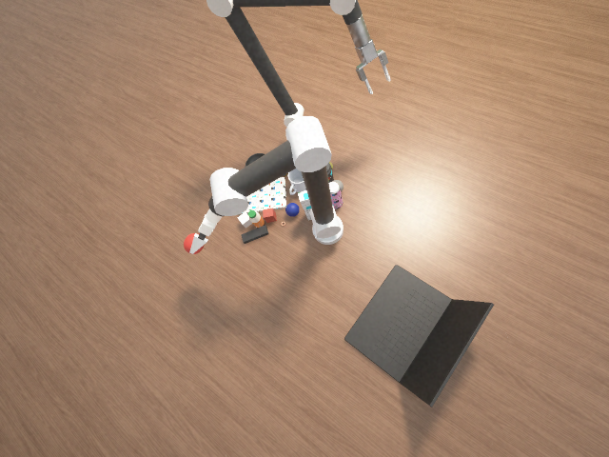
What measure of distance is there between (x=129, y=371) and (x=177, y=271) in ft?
1.320

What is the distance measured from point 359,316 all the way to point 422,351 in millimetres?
224

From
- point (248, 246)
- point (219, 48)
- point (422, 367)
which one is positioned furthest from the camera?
point (219, 48)

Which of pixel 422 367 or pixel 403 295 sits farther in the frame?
pixel 403 295

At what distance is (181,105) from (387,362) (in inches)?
62.31

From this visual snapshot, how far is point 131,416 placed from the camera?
1.165m

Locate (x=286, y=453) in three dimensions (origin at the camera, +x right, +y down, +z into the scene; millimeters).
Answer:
(-55, 708, 1028)

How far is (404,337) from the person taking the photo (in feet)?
3.539

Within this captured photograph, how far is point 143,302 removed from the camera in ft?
4.369

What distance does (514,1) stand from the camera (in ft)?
5.133

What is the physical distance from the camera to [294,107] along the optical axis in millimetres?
1293

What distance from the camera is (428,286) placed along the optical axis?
112.7cm

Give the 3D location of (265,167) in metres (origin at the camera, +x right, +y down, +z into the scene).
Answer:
(-0.096, -0.153, 0.817)

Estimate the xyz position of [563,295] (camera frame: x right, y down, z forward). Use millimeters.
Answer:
(830, 215, 1047)

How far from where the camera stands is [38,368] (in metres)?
1.308

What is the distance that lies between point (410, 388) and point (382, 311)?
252 mm

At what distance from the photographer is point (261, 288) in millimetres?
1256

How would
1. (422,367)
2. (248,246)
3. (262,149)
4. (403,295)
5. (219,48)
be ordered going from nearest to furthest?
1. (422,367)
2. (403,295)
3. (248,246)
4. (262,149)
5. (219,48)

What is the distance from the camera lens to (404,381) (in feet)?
3.305

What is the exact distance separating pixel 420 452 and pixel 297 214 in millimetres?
884

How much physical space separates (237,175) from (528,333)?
3.313ft

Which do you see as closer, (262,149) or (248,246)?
(248,246)
